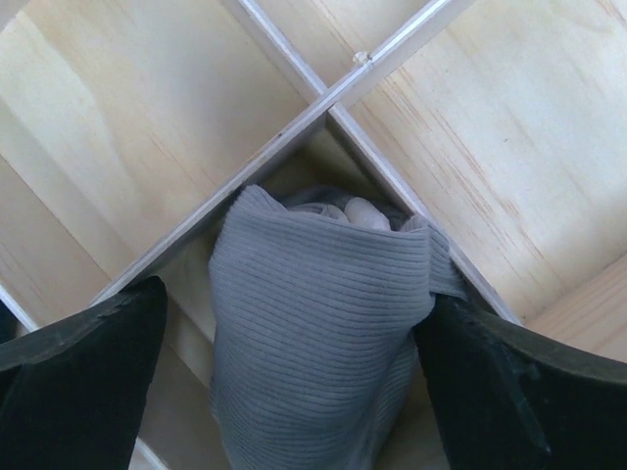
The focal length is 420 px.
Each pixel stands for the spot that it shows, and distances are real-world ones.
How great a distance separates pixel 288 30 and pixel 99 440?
140mm

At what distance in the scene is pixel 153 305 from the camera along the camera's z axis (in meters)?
0.13

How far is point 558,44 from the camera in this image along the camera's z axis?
0.15 metres

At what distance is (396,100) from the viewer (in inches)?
6.04

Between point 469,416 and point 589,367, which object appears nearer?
point 589,367

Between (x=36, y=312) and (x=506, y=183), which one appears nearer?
(x=36, y=312)

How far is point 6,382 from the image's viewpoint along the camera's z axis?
2.55 inches

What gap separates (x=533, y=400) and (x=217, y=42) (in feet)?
0.47

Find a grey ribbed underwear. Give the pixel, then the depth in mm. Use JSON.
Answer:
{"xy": [317, 324], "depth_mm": 105}

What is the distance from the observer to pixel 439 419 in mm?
122

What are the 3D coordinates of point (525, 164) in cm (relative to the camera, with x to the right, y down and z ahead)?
(7.6, -2.5, 15.5)

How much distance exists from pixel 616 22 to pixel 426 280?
0.382 ft

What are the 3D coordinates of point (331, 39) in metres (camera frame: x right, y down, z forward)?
(0.006, -0.069, 0.151)

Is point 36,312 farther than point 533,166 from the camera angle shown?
No

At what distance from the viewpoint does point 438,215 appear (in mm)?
159

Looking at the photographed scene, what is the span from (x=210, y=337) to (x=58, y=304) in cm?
5.7

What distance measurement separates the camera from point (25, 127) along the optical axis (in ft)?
0.52

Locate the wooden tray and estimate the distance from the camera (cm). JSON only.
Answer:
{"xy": [130, 128], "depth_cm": 15.8}

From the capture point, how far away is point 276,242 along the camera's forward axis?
108 millimetres
